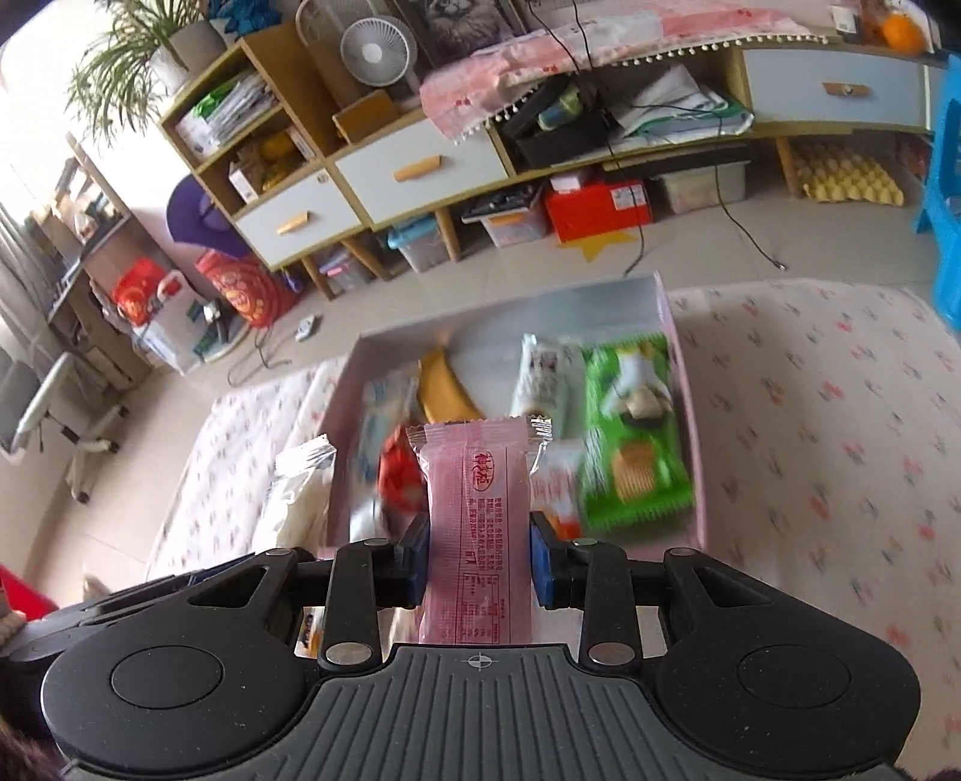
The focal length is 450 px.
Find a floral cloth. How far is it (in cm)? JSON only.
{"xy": [841, 457], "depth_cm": 19.8}
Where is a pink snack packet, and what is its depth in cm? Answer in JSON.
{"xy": [478, 517], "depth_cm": 12.8}
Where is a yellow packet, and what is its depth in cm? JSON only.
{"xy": [442, 385], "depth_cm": 33.8}
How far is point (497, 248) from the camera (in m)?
1.087
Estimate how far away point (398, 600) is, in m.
0.094
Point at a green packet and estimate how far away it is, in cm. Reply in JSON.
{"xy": [634, 439], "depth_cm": 21.8}
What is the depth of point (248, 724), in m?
0.039
